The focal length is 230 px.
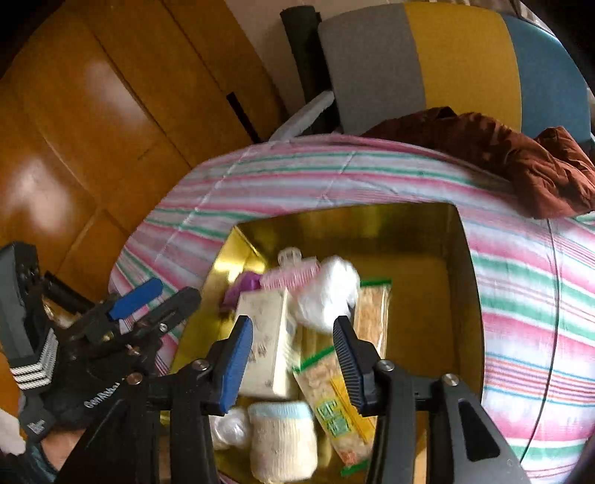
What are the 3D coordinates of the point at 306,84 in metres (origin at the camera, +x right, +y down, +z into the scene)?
(0.065, -0.814, 0.832)

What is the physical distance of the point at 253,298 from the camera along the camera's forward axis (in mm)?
216

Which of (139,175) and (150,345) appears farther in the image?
(139,175)

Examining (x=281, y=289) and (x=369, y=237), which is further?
(x=369, y=237)

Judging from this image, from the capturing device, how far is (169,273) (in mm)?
404

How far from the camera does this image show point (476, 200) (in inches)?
8.77

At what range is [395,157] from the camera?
329 millimetres

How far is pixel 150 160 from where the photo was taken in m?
0.705

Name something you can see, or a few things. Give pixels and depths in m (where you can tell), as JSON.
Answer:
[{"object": "purple pouch", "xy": [244, 288]}, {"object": "brown cloth", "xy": [521, 159]}, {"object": "pink brush", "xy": [292, 277], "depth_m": 0.234}, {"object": "striped bedspread", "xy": [521, 298]}, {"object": "cream carton", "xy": [266, 335], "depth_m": 0.182}, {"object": "cream knit roll", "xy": [282, 439], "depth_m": 0.129}]

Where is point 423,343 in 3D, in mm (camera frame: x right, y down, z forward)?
(119, 75, 173)

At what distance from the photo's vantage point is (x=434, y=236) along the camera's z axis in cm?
21.8

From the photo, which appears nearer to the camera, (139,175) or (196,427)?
(196,427)

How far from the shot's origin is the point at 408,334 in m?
0.184

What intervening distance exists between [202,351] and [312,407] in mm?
156

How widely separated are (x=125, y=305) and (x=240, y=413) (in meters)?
0.140

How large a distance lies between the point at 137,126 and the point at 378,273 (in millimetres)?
945

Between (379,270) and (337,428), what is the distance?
16.4 cm

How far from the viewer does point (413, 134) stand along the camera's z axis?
1.300ft
